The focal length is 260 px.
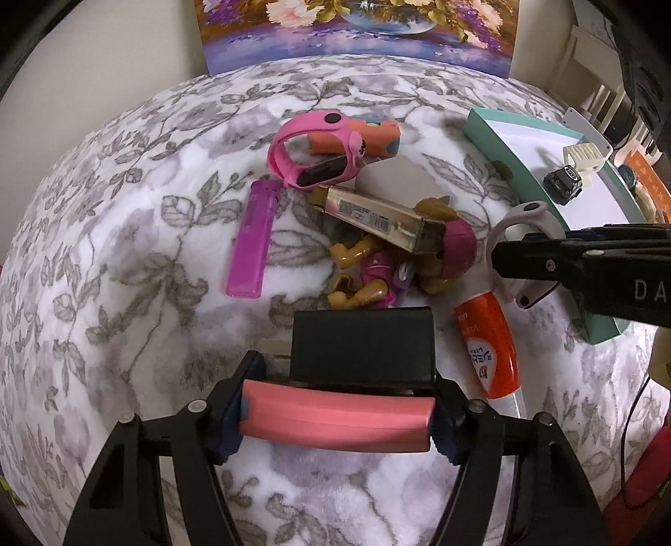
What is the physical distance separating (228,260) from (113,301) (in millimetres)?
97

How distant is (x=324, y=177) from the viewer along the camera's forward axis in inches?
5.93

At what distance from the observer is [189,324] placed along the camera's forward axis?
127 mm

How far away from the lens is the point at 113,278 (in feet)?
0.45

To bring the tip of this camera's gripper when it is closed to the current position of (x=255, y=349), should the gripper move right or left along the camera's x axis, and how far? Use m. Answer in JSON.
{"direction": "left", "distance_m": 0.040}

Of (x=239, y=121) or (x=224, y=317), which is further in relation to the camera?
(x=239, y=121)

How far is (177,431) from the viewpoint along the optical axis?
58 mm

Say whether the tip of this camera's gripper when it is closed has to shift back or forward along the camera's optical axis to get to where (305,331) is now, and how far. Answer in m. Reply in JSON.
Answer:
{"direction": "back", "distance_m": 0.042}

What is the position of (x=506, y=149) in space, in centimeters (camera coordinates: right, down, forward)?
(13.9, -11.2, 15.1)

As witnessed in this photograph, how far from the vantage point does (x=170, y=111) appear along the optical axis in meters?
0.24

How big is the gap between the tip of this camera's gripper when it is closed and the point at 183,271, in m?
0.10

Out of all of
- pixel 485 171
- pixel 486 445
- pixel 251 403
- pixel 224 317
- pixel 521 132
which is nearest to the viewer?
pixel 486 445

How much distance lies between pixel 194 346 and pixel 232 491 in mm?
81

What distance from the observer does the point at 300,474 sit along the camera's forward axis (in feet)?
0.32

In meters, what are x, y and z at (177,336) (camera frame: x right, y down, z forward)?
(-0.088, 0.027, 0.124)

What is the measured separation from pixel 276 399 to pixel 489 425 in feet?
0.22

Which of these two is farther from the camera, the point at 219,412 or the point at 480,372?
the point at 480,372

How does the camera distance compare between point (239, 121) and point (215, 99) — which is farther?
point (215, 99)

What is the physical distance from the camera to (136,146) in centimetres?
20.8

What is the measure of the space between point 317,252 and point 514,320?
12.6 cm

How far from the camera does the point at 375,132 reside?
16.2 cm

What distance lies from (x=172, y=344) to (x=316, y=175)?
0.14m

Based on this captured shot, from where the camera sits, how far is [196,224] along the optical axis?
0.15 metres

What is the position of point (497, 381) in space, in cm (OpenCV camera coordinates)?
(7.7, 4.3, 9.8)

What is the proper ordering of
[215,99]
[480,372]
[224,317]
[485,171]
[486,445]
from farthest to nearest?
[215,99] > [485,171] > [224,317] > [480,372] > [486,445]

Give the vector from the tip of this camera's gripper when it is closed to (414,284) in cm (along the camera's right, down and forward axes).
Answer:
(4.4, -3.7, 0.5)

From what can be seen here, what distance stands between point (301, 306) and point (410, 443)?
85 mm
